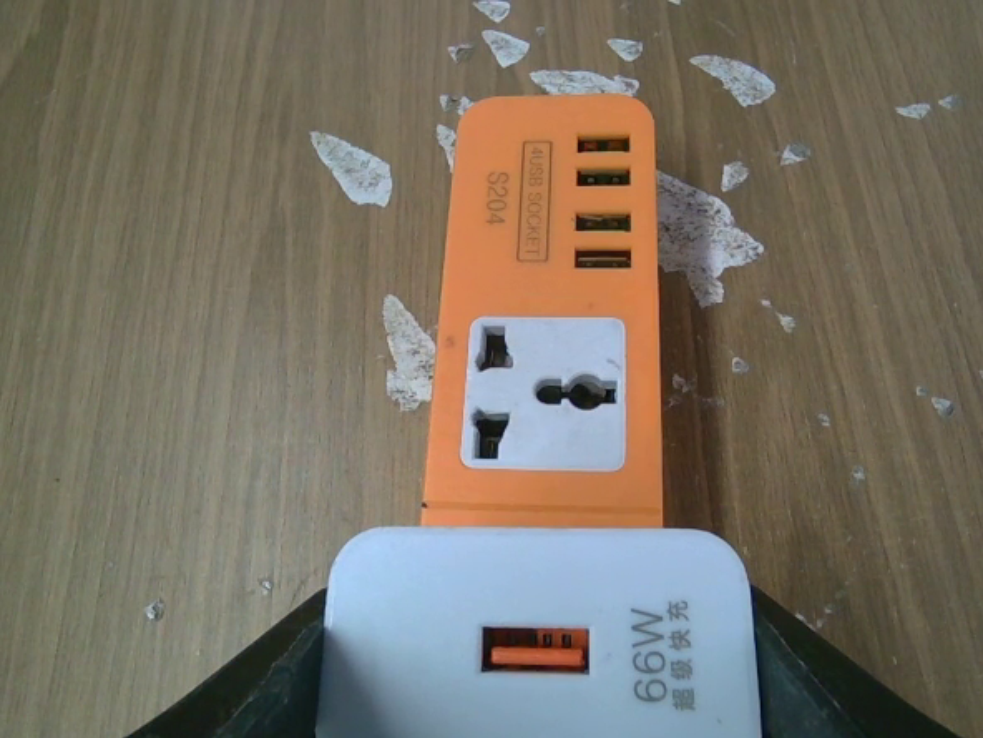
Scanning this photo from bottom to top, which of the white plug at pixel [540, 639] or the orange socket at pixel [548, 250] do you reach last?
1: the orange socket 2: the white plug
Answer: 1: the orange socket
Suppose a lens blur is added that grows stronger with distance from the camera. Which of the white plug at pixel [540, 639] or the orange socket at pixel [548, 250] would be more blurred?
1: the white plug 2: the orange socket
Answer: 2: the orange socket
